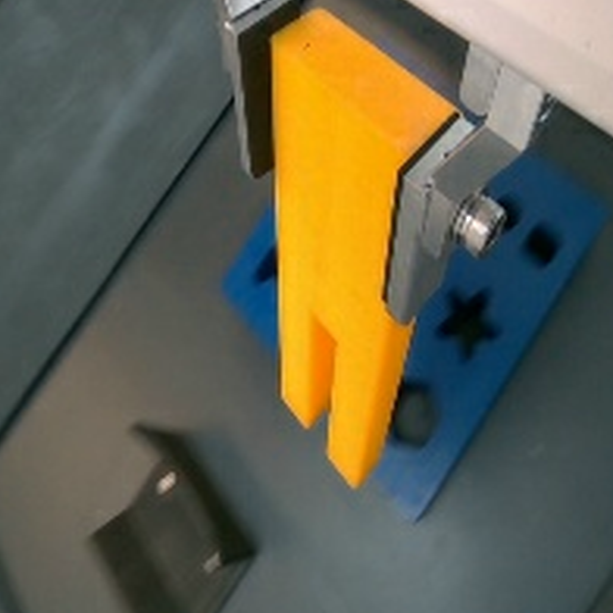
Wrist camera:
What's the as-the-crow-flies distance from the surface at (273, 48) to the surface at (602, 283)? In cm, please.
36.7 centimeters.
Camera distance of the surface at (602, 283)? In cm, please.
39.7 centimeters.
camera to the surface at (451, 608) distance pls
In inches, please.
15.1 inches.
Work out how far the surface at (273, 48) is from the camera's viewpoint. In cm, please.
13.5 centimeters.
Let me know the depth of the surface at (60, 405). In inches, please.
21.1 inches.
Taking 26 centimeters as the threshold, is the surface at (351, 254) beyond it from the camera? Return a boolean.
False
